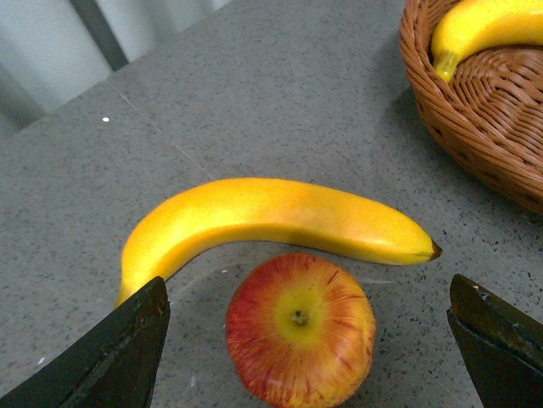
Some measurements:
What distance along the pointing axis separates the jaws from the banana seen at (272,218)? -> 94 millimetres
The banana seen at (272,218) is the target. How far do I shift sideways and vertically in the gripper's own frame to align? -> left 8 millimetres, down 36 millimetres
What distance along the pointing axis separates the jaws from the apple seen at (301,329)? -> 18 millimetres
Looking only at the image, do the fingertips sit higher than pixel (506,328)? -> yes
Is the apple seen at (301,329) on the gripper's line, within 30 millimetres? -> no
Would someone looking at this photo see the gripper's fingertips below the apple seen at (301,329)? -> no
